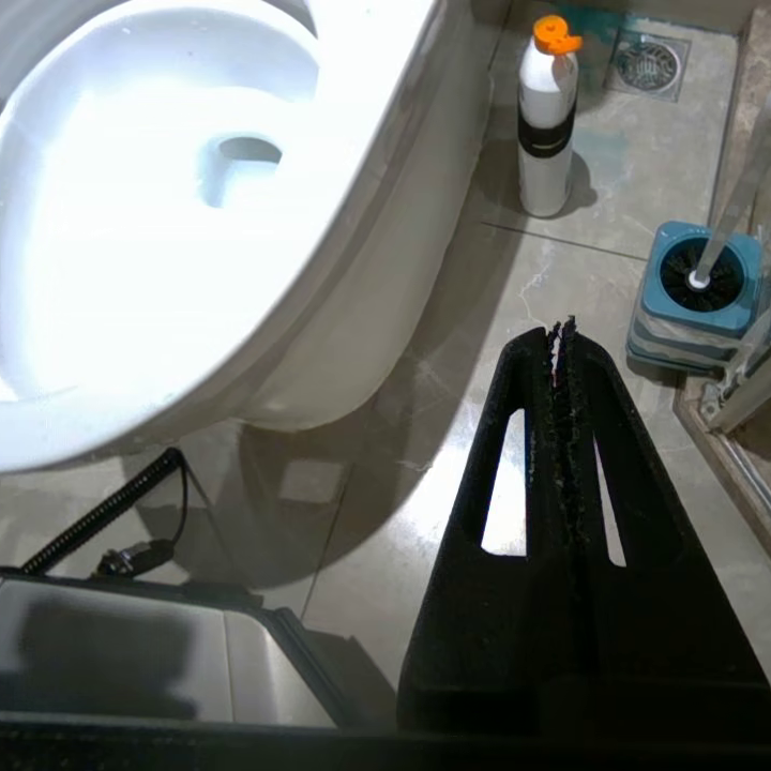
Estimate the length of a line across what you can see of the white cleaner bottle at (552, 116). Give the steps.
Real size ≈ 5.6 cm
Edges: (518, 113), (574, 118)
Size in pixels = sqrt((574 - 518)^2 + (118 - 113)^2) = 56 px
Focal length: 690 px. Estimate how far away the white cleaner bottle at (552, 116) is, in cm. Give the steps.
Distance from the camera = focal length * real size / size in pixels = 690 * 5.6 / 56 = 69.0 cm
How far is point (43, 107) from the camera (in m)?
0.557
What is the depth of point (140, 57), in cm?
58.8
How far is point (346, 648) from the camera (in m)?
0.735
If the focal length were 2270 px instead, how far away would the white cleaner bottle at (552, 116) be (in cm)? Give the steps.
Distance from the camera = focal length * real size / size in pixels = 2270 * 5.6 / 56 = 227.0 cm
